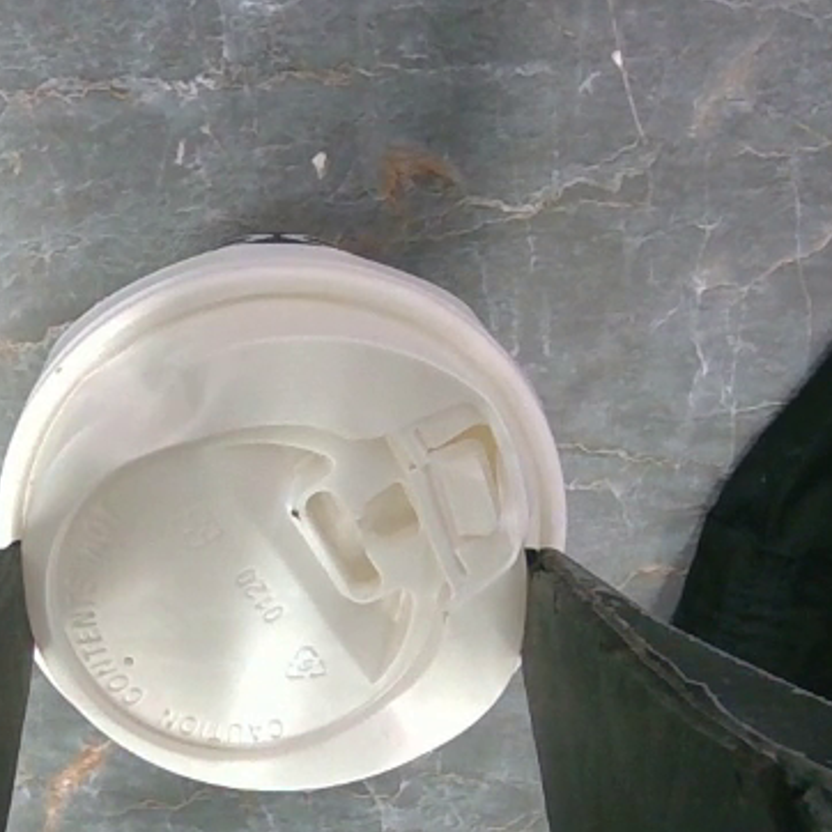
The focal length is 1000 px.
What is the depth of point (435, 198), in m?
0.24
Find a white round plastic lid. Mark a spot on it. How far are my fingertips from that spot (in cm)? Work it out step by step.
Where the fingertips would meet: at (278, 570), depth ≈ 15.0 cm
White round plastic lid: at (283, 488), depth ≈ 14.1 cm
Ahead = object depth − fingertip depth = 14.1 − 15.0 = -0.9 cm
Right of the fingertips ≈ 0.1 cm
Down from the fingertips ≈ -1.3 cm
Straight-line distance = √(ahead² + right² + down²) = √((-0.9)² + 0.1² + (-1.3)²) = 1.6 cm
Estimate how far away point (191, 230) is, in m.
0.24
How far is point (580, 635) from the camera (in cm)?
11.7
